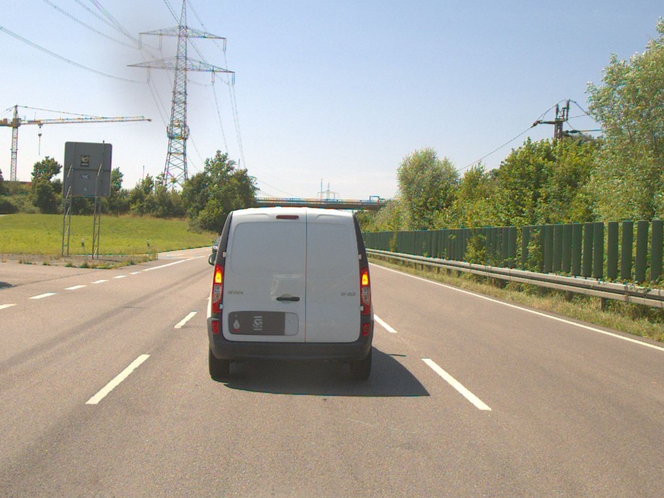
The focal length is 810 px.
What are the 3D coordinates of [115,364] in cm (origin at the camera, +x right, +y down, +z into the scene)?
(-251, 128, 938)

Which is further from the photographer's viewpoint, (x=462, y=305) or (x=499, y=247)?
(x=499, y=247)

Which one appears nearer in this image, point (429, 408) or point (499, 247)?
point (429, 408)

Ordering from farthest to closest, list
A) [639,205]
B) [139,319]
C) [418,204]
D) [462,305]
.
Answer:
[418,204], [639,205], [462,305], [139,319]

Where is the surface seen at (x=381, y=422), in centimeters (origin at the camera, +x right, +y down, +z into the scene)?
(41, 135, 672)

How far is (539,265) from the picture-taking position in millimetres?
22016

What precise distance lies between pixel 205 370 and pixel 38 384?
5.96 ft

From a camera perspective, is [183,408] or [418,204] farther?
[418,204]

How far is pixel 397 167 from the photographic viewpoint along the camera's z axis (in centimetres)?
5719

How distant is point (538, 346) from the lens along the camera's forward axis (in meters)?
11.9

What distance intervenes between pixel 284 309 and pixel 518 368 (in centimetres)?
317

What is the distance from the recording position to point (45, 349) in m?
10.4

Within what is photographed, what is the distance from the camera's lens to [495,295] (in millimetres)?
22395

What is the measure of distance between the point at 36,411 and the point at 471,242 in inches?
969

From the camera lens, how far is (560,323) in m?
15.3

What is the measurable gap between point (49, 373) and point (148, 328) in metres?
4.45

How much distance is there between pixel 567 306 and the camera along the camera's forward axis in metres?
18.2

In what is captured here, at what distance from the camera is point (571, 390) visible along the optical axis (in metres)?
8.40

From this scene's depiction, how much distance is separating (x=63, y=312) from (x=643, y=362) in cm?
1022

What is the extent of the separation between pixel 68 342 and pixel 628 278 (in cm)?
1049

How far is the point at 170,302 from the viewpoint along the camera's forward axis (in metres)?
18.1

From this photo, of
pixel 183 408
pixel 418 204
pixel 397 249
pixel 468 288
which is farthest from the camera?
pixel 418 204

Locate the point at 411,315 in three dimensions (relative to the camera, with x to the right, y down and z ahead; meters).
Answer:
(1.57, 1.25, 16.23)
